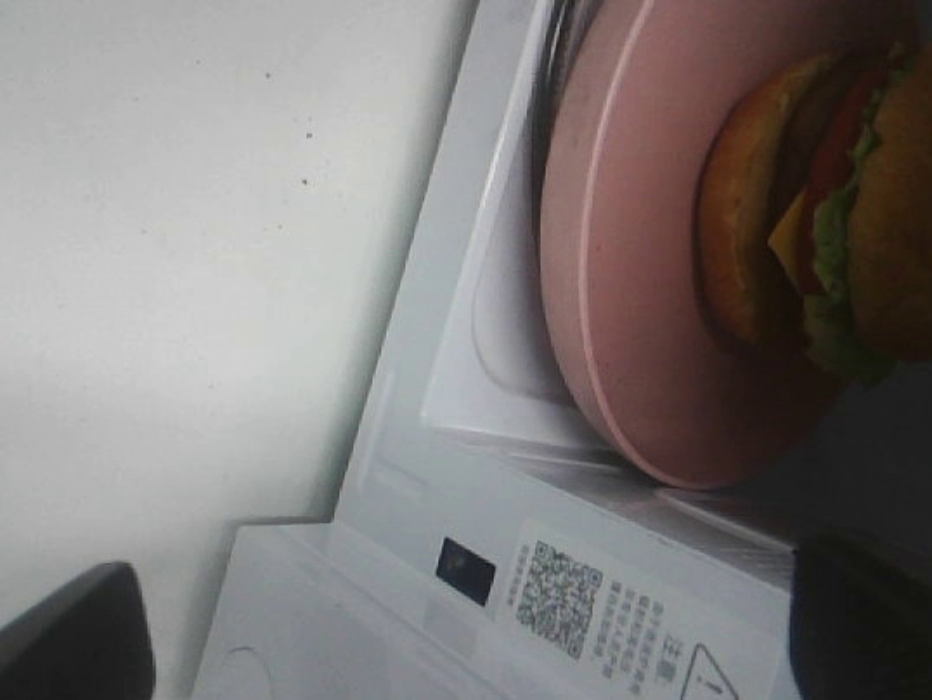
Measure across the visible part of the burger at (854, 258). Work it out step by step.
True size: about 11.0 cm
Opposite edges: (854, 52), (854, 380)
Size in the image = 380 - 52 = 328 px
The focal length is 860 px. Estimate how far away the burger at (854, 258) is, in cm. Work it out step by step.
Depth = focal length * true size / size in the image = 860 * 11.0 / 328 = 28.8 cm
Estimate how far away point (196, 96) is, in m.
0.23
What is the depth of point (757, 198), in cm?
30.1
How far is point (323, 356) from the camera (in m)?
0.28
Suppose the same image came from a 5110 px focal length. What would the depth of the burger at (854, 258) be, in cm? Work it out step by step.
Depth = focal length * true size / size in the image = 5110 * 11.0 / 328 = 171.4 cm
